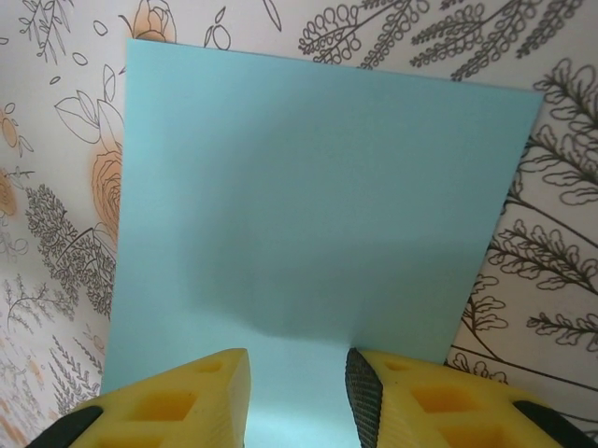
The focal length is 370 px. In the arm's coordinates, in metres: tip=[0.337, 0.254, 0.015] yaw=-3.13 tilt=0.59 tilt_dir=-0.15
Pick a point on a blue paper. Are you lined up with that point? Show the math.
Blue paper: at (310, 205)
Going straight down, the gripper lands at: (316, 351)
Gap right in the picture ≈ -0.001 m
Gap up in the picture ≈ 0.041 m
Picture right, in the arm's axes = (cos(yaw), sin(yaw)) = (cos(-3.13), sin(-3.13)) = (-1.000, -0.012)
Picture up, in the arm's axes = (-sin(yaw), cos(yaw)) = (0.012, -1.000)
Move = gap right × picture right + gap up × picture up = -0.001 × (-1.000, -0.012) + 0.041 × (0.012, -1.000) = (0.001, -0.041) m
Target = tip + move = (0.337, 0.254) + (0.001, -0.041) = (0.338, 0.213) m
Distance to move = √(0.001² + (-0.041)²) = 0.041 m
Lined up (within 0.02 m)? 0.041 ≥ 0.02, so no
